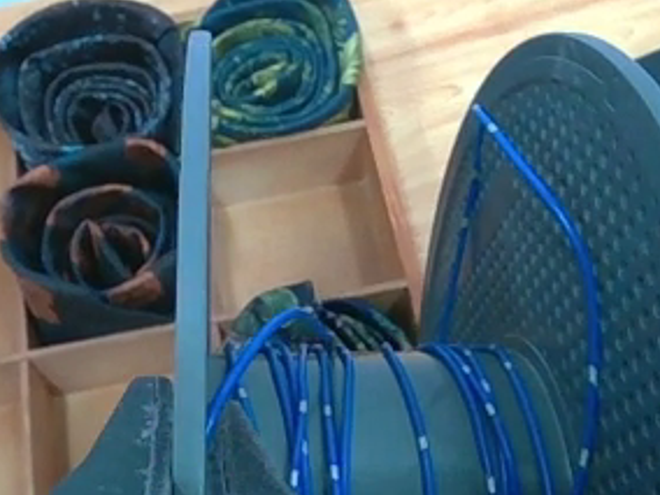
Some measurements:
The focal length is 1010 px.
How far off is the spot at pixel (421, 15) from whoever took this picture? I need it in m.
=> 0.56m
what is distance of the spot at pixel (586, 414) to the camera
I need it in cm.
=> 16cm
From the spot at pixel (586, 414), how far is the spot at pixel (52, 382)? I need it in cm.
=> 33cm
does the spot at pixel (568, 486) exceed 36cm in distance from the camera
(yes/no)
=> No
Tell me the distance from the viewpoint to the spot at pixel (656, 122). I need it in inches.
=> 6in
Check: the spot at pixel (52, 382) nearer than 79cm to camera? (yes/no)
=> Yes
